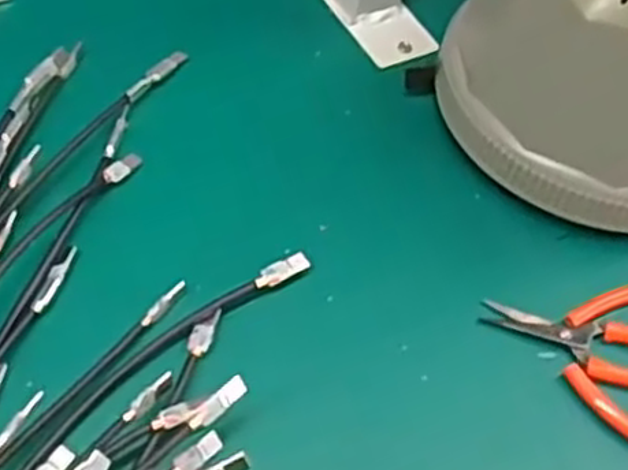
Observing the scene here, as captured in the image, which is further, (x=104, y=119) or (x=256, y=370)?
(x=104, y=119)

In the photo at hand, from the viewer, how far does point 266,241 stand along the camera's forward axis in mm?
415

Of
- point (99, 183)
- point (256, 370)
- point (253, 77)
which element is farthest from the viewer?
point (253, 77)

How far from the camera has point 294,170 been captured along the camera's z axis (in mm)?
440

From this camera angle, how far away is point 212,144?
1.456 feet

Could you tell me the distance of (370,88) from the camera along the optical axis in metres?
0.472

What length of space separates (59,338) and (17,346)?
0.053 feet

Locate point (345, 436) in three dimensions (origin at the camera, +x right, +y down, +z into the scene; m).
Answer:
(0.012, 0.077, 0.368)

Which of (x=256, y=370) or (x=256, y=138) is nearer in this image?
(x=256, y=370)

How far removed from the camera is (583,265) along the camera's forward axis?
424 mm

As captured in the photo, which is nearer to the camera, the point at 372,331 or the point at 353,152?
the point at 372,331

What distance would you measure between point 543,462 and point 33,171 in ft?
0.798

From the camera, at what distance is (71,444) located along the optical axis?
0.351m

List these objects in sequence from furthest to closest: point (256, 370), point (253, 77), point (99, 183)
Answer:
point (253, 77) > point (99, 183) > point (256, 370)

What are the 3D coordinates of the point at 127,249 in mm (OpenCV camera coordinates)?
(-80, 6, 404)

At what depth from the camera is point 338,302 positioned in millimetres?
399

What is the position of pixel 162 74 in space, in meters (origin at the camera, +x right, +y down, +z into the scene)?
(-0.076, -0.080, 0.459)

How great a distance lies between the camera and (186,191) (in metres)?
0.424

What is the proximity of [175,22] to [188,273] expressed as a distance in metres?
0.159

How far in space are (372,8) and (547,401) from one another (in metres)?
0.226

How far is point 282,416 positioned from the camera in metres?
0.367

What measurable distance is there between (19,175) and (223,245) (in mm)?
93
